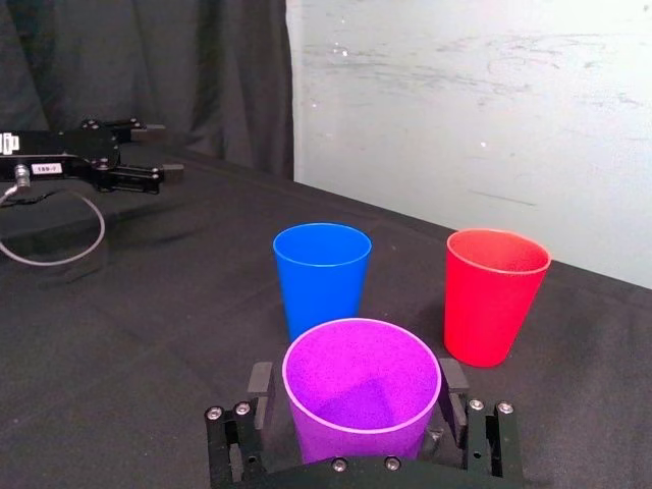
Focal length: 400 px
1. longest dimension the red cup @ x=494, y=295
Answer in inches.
3.7 inches
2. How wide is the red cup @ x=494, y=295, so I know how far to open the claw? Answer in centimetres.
5.6 centimetres
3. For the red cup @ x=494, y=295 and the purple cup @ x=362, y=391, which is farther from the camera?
The red cup
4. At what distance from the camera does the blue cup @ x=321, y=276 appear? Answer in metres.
0.237 metres
